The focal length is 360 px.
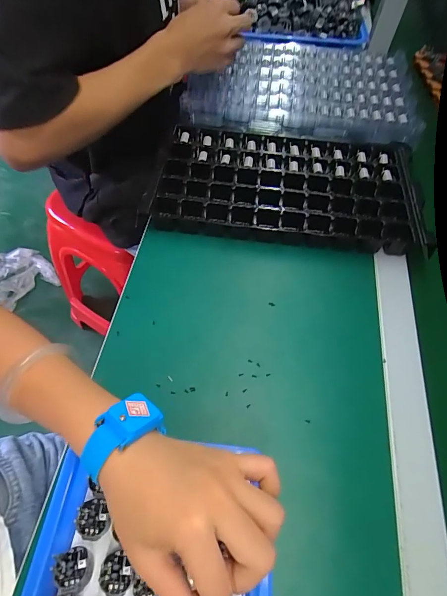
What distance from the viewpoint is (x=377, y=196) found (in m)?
0.481

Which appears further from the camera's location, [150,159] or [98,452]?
[150,159]

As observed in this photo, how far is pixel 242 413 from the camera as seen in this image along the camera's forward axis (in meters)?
0.354

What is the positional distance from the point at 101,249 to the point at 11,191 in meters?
0.873

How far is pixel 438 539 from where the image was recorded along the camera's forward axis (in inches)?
11.88

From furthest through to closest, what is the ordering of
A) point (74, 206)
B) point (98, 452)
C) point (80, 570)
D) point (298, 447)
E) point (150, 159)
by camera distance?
point (74, 206) > point (150, 159) > point (298, 447) > point (80, 570) > point (98, 452)

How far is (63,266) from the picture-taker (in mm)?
956

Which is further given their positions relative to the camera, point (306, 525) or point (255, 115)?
point (255, 115)

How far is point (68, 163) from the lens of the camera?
2.139 ft

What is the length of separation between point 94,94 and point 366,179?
372mm

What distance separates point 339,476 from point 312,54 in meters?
0.672

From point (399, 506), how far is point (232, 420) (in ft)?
0.527

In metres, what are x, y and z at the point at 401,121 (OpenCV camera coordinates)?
(0.267, -0.265, 0.541)

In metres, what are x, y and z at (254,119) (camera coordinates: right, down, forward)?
(0.047, -0.271, 0.546)

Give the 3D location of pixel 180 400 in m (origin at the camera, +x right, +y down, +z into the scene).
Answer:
(-0.043, 0.102, 0.358)

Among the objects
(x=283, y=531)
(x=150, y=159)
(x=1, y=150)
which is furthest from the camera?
(x=150, y=159)

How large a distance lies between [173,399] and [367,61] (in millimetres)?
646

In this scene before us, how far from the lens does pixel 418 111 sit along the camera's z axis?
1.797ft

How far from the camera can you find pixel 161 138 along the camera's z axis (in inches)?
21.02

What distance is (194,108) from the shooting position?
552 millimetres

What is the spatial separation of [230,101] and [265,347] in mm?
403

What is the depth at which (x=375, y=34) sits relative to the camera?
2.125 ft

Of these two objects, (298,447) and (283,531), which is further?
(298,447)
